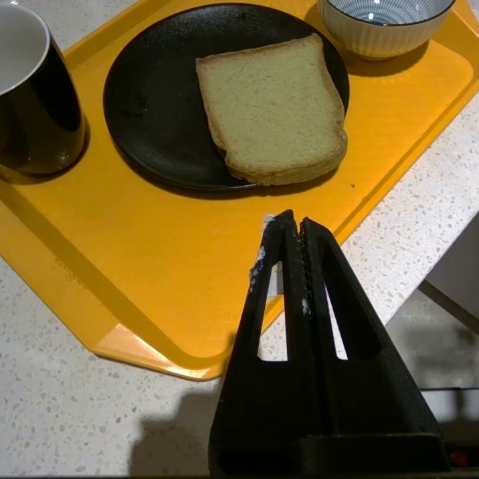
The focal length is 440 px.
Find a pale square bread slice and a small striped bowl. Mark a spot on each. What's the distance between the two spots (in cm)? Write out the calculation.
Pale square bread slice: pixel (273, 104), depth: about 34.3 cm
Small striped bowl: pixel (380, 27), depth: about 33.2 cm
Difference across the image: about 9.9 cm
Depth difference = 34.3 - 33.2 = 1.1 cm
Distance = sqrt(difference across the image^2 + depth difference^2) = sqrt(9.9^2 + 1.1^2) = 10.0 cm
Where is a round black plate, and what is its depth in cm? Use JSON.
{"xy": [151, 98], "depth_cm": 36.7}
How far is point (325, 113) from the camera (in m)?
0.329
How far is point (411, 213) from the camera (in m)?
0.330
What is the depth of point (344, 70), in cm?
36.9
